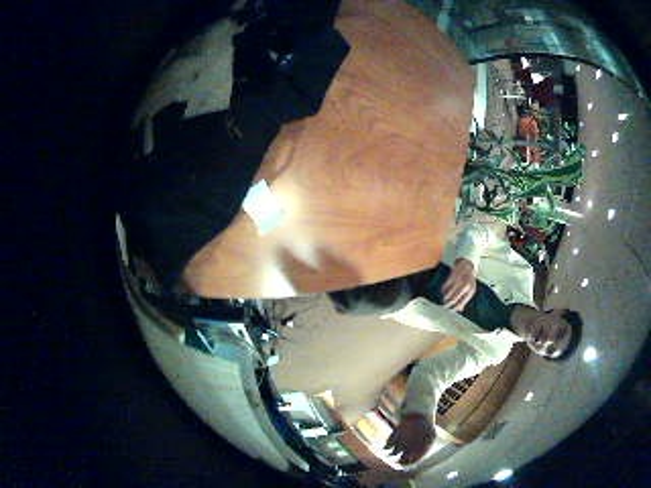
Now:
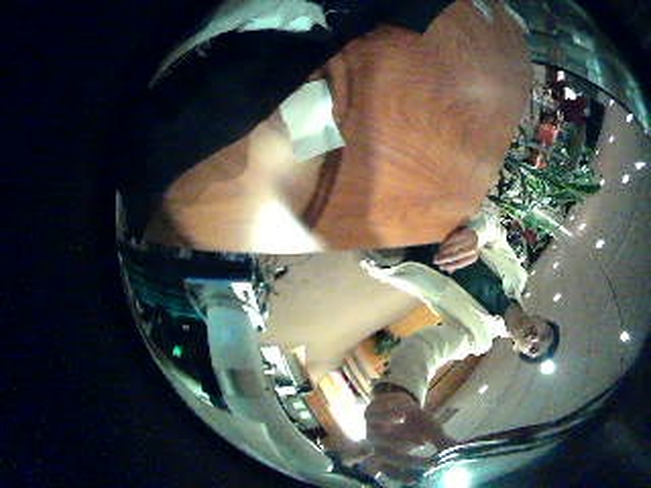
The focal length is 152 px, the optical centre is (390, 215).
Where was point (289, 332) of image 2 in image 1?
[311, 377]
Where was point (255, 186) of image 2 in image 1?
[221, 256]
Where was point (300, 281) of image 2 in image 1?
[311, 327]
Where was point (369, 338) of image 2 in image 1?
[399, 374]
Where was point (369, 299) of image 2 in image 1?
[389, 336]
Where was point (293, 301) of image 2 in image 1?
[310, 347]
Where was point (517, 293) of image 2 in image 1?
[523, 303]
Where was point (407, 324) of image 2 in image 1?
[438, 352]
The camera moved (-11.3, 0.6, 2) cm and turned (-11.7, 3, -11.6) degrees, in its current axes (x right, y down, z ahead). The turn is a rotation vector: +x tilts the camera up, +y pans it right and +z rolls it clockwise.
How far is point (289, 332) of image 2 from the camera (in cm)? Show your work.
In image 1: (311, 377)
Lens distortion: too large to triangulate
Depth ≈ 147.6 cm
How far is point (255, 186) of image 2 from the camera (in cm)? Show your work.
In image 1: (221, 256)
Lens distortion: too large to triangulate
Depth ≈ 8.8 cm
